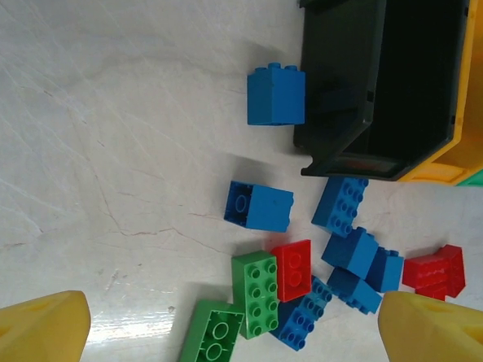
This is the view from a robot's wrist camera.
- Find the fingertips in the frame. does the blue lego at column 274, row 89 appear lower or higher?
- In the frame, the blue lego at column 274, row 89 appears higher than the fingertips.
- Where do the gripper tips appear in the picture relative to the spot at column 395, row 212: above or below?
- The gripper tips appear below the spot at column 395, row 212 in the picture.
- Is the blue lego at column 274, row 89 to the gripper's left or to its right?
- To bring the tool in line with the blue lego at column 274, row 89, nudge it right.
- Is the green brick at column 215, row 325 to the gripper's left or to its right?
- To bring the tool in line with the green brick at column 215, row 325, nudge it left.
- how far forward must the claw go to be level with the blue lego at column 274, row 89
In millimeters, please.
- The forward distance from the fingertips along the approach axis to the blue lego at column 274, row 89 is 167 millimeters.
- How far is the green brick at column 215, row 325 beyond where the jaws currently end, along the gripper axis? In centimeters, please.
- Along the gripper's pointing direction, the green brick at column 215, row 325 lies ahead of the fingertips by 9.7 centimeters.
